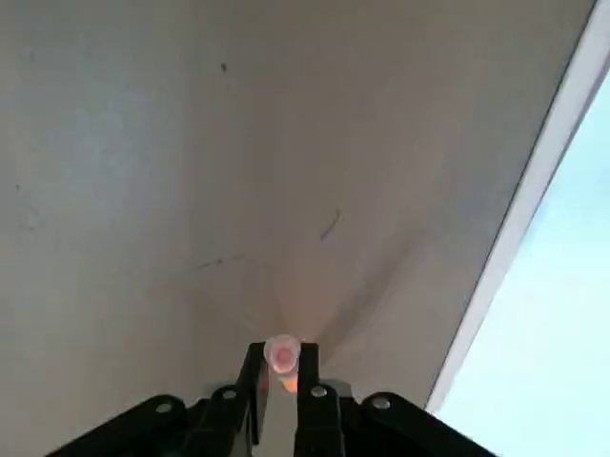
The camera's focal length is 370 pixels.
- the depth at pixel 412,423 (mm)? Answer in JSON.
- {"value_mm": 93}
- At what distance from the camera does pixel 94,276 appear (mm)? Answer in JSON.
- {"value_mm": 251}
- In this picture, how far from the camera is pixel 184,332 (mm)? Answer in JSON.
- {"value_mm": 262}
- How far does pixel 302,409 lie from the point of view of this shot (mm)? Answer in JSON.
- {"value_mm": 101}
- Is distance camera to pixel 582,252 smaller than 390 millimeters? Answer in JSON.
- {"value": true}
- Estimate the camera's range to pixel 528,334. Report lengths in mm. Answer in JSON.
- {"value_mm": 221}
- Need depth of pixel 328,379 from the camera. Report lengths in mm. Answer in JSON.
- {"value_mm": 262}
